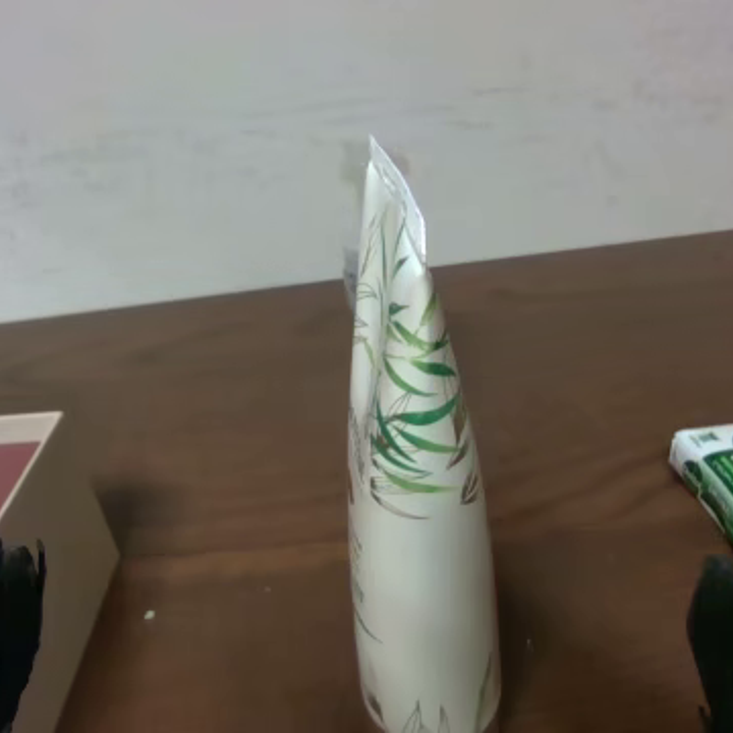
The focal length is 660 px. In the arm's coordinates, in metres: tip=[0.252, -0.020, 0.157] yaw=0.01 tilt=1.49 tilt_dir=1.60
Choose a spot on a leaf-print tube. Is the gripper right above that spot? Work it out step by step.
Leaf-print tube: pixel (420, 538)
Spot straight below the gripper: below the picture
Offset right in the picture ≈ 0.008 m
Offset up in the picture ≈ 0.066 m
Picture right, in the arm's axes = (cos(yaw), sin(yaw)) = (cos(0.01), sin(0.01)) = (1.000, 0.010)
Picture up, in the arm's axes = (-sin(yaw), cos(yaw)) = (-0.010, 1.000)
Move = offset right × picture right + offset up × picture up = 0.008 × (1.000, 0.010) + 0.066 × (-0.010, 1.000) = (0.007, 0.066) m
New position = tip + move = (0.252, -0.020) + (0.007, 0.066) = (0.259, 0.046) m
Length of the move = √(0.007² + 0.066²) = 0.066 m
Lined up (within 0.02 m)? 0.066 ≥ 0.02, so no
